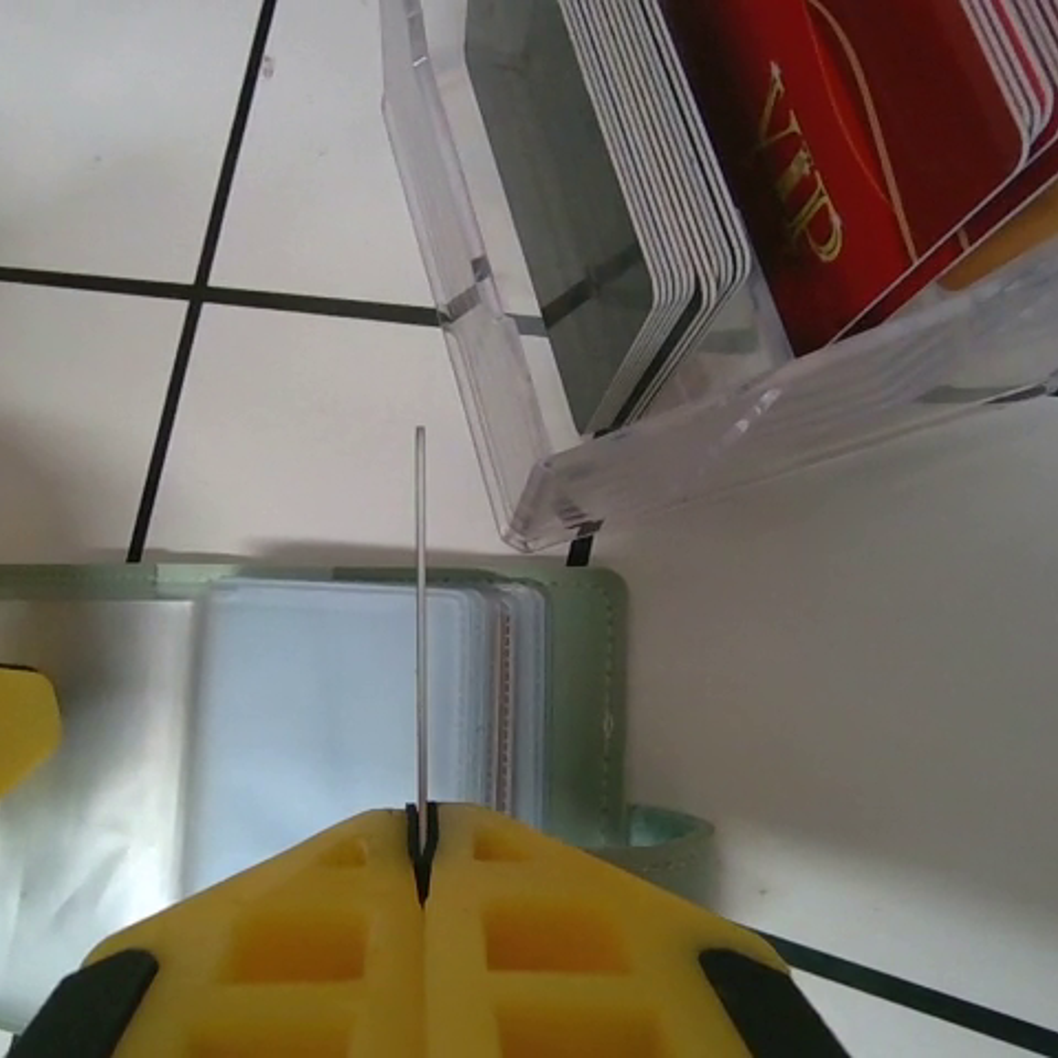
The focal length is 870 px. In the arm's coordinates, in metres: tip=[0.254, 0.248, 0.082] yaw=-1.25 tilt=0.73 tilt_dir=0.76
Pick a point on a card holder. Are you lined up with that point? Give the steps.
Card holder: at (54, 578)
Where the gripper would land if lowered straight down: (558, 794)
Gap right in the picture: about -0.119 m
Gap up in the picture: about 0.047 m
Picture right, in the arm's axes = (cos(yaw), sin(yaw)) = (cos(-1.25), sin(-1.25)) = (0.315, -0.949)
Picture up, in the arm's axes = (-sin(yaw), cos(yaw)) = (0.949, 0.315)
Move = gap right * picture right + gap up * picture up = -0.119 * (0.315, -0.949) + 0.047 * (0.949, 0.315) = (0.007, 0.128) m
Target = tip + move = (0.254, 0.248) + (0.007, 0.128) = (0.261, 0.376) m
Distance to move = sqrt(0.007^2 + 0.128^2) = 0.128 m
Lined up (within 0.02 m)? 0.128 >= 0.02, so no
